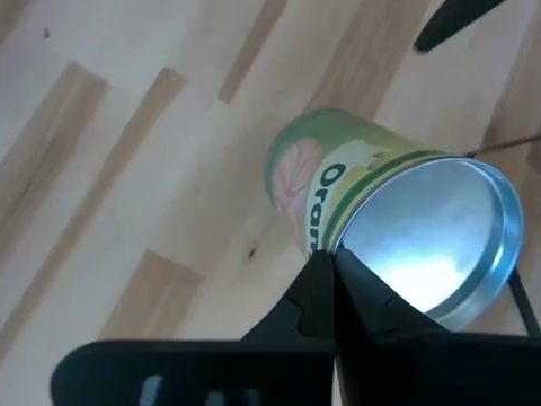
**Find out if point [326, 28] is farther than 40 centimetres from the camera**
No.

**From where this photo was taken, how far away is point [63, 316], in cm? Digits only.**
19.5

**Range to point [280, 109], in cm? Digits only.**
23.2

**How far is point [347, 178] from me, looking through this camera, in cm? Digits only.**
11.6

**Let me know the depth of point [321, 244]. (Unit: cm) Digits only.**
11.1

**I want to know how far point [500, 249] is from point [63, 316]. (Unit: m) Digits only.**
0.207

